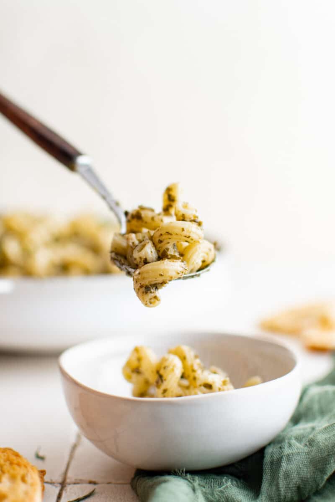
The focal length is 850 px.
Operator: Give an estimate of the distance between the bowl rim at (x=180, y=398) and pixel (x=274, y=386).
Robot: 6.0 cm
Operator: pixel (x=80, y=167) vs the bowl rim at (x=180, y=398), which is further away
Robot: pixel (x=80, y=167)
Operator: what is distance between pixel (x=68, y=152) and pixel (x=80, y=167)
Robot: 1.3 cm
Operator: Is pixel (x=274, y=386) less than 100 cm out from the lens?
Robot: yes
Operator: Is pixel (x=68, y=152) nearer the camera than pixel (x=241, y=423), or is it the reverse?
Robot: pixel (x=241, y=423)
